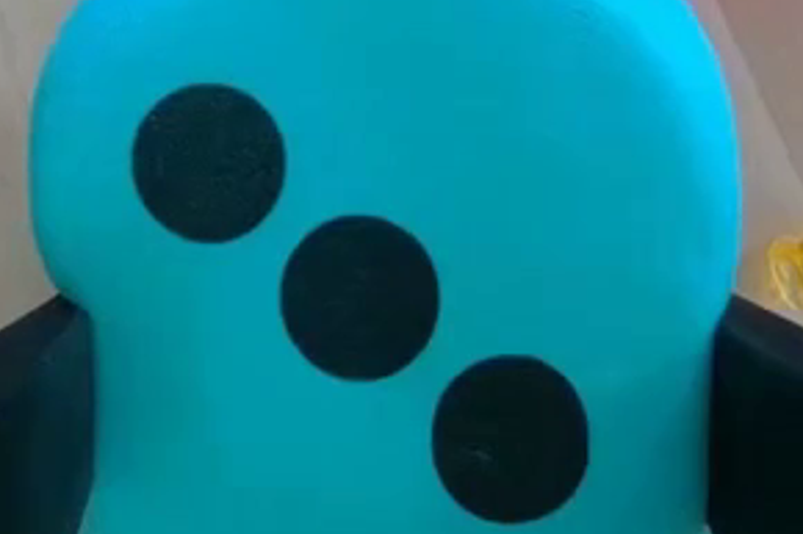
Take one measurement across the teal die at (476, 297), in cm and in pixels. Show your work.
True size ≈ 6.8 cm
Edge pixels: (73, 297), (726, 297)
Size in pixels = 726 − 73 = 653 px
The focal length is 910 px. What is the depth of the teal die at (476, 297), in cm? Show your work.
Depth = focal length × true size ÷ size in pixels = 910 × 6.8 ÷ 653 = 9.5 cm
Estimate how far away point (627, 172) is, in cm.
9.1
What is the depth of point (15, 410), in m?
0.077
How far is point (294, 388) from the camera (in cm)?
9.4
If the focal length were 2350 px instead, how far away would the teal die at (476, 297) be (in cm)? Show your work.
Depth = focal length × true size ÷ size in pixels = 2350 × 6.8 ÷ 653 = 24.5 cm
